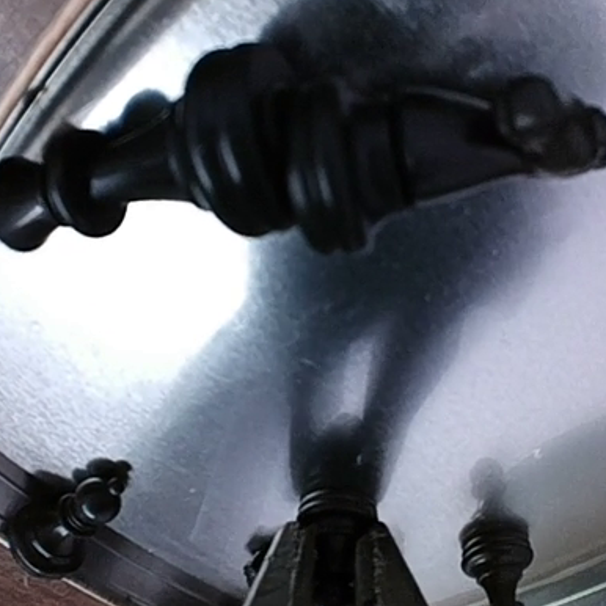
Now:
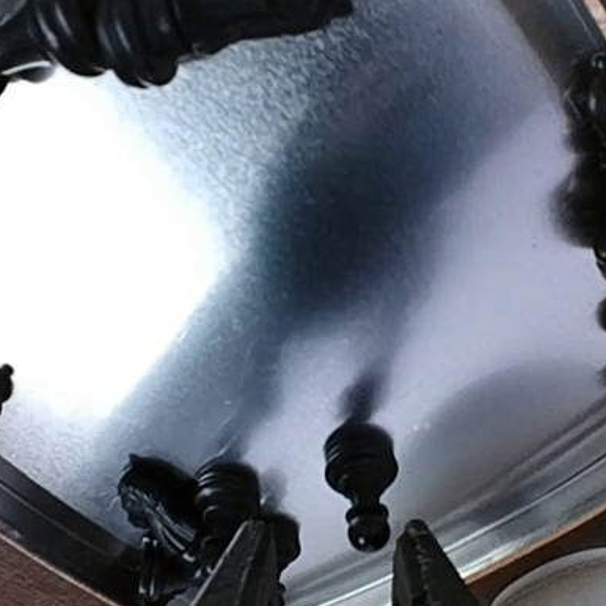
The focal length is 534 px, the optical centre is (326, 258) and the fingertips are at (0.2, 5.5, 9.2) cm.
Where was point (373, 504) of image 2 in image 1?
[510, 604]
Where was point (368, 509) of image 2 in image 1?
out of view
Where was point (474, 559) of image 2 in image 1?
out of view
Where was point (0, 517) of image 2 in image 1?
[107, 587]
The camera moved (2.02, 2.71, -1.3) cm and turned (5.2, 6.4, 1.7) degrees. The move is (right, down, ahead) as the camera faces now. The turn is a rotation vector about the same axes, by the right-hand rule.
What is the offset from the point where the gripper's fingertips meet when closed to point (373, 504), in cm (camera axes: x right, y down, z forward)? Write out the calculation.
Match in image 1: (510, 604)
Lens distortion: too large to triangulate
Depth ≈ 9.8 cm
Right of the camera ≈ 0.9 cm
Down from the camera ≈ 4.9 cm
From the fingertips = (right, down, depth) − fingertips = (0.9, 4.9, 9.8) − (0.2, 5.5, 9.2) = (0.7, -0.6, 0.6) cm
Would the fingertips close on that exact spot? maybe
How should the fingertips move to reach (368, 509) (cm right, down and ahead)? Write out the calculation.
Match in image 1: out of view, so can't triangulate
Depth ≈ 9.7 cm
Right of the camera ≈ 0.8 cm
Down from the camera ≈ 4.9 cm
From the fingertips = (right, down, depth) − fingertips = (0.8, 4.9, 9.7) − (0.2, 5.5, 9.2) = (0.6, -0.6, 0.5) cm
Would the fingertips close on that exact spot? maybe
